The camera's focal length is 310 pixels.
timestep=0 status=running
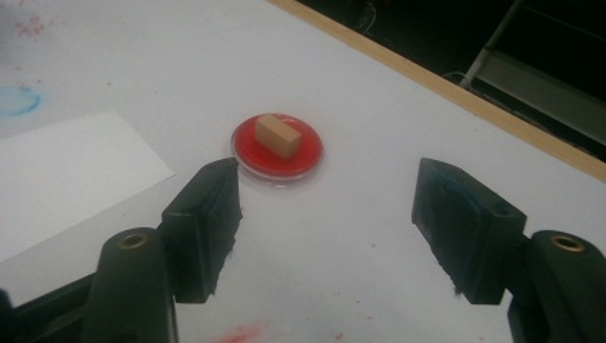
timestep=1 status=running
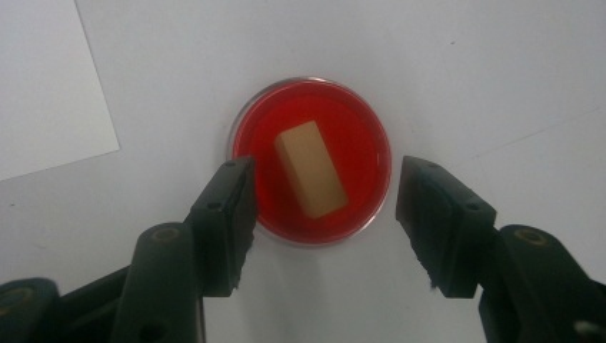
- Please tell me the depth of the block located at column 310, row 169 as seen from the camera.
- The block located at column 310, row 169 sits 11.9cm from the camera.
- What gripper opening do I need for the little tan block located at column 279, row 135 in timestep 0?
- To grasp the little tan block located at column 279, row 135 in timestep 0, the gripper must open about 2.3cm.
